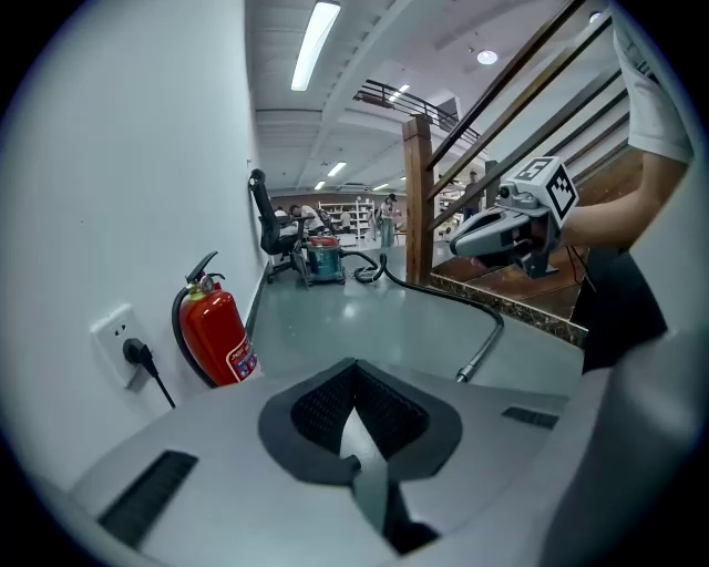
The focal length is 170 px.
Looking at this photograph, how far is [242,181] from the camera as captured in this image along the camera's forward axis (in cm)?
110.1

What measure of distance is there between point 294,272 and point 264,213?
0.846 metres

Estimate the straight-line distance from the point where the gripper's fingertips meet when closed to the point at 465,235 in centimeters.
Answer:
19.4

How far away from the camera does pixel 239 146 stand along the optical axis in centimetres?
96.5

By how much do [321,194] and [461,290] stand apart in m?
5.746

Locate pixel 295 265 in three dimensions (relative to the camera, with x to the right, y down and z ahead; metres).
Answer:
(-0.650, -0.163, 1.772)

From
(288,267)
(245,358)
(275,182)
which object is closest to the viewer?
(245,358)

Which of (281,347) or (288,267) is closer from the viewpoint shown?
(281,347)

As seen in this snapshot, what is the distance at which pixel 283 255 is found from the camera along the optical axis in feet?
5.926

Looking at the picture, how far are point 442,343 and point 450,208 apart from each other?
0.836 metres

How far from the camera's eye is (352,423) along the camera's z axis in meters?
0.400

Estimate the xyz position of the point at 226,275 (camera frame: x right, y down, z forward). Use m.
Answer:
(-0.556, -0.021, 0.625)

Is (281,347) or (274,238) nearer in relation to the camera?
(281,347)

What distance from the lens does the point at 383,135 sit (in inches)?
113.17

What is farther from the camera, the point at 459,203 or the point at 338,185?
the point at 338,185

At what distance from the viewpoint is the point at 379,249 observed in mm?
3393

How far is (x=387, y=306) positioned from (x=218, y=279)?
3.079 feet

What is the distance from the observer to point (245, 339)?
332mm

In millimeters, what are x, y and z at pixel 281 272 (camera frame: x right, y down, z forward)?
(-960, -93, 2111)

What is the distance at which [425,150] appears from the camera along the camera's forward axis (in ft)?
3.201

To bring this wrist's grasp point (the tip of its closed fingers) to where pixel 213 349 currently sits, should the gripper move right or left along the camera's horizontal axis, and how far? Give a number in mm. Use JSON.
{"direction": "left", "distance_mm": 284}

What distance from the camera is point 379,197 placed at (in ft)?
18.135

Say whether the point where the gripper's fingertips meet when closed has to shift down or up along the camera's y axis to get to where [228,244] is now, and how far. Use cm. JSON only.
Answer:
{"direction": "up", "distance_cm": 23.2}

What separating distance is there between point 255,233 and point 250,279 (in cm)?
74.6

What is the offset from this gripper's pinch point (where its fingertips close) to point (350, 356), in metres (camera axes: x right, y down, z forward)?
(-0.024, 0.272, 0.567)

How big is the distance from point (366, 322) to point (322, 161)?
4926mm

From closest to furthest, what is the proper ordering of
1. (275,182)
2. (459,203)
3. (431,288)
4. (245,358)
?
(245,358)
(459,203)
(431,288)
(275,182)
